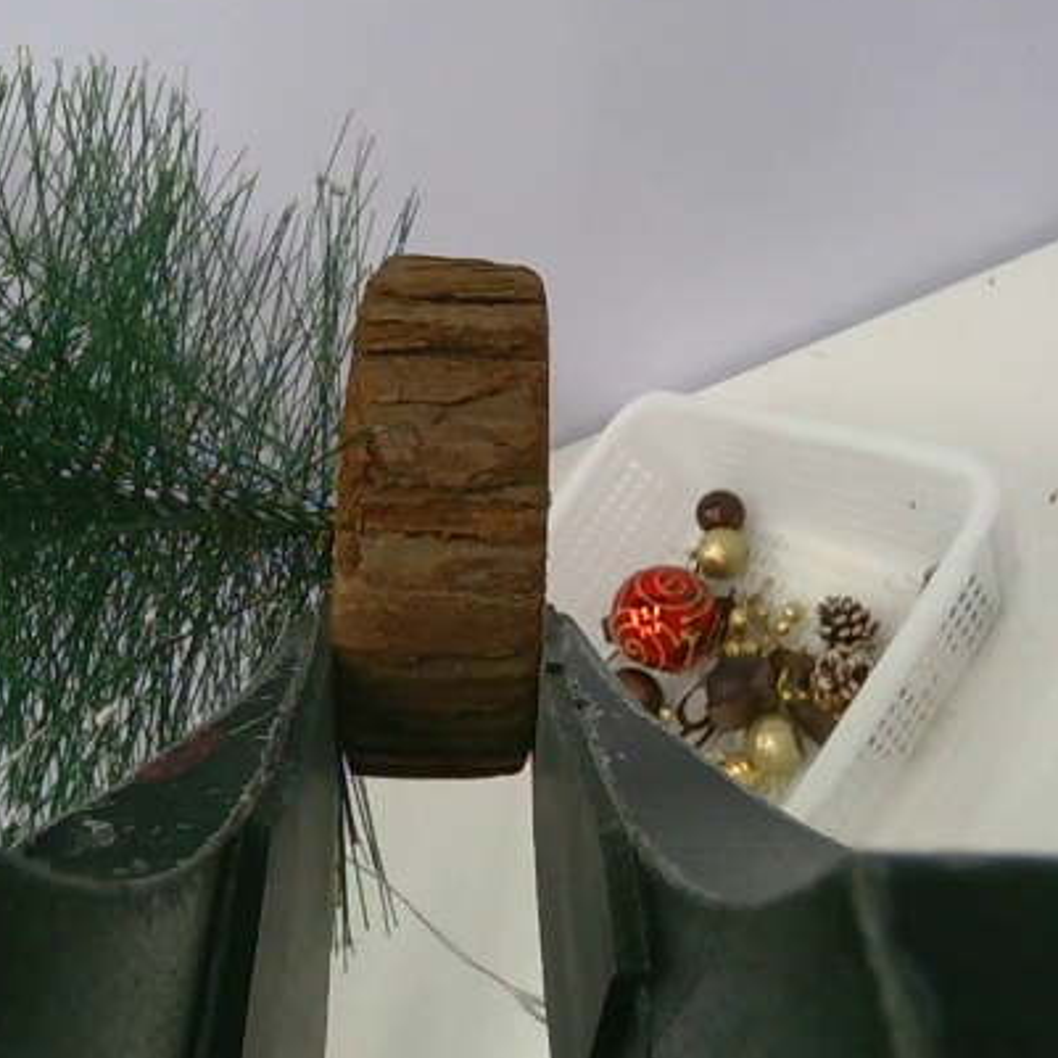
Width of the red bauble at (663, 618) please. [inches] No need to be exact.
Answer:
3 in.
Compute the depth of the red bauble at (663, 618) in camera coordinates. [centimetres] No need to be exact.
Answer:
71 cm.
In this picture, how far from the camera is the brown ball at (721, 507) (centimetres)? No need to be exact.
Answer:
78 cm.
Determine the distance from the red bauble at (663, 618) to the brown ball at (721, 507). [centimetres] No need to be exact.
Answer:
12 cm.
